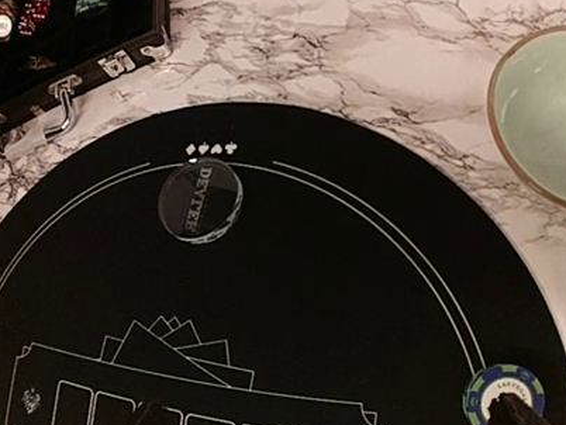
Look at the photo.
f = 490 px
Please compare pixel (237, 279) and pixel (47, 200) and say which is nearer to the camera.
pixel (237, 279)
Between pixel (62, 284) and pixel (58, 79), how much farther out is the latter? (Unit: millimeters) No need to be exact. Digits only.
52
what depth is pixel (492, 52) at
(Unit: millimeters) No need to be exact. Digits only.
312
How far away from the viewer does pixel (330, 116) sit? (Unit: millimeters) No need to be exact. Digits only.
328
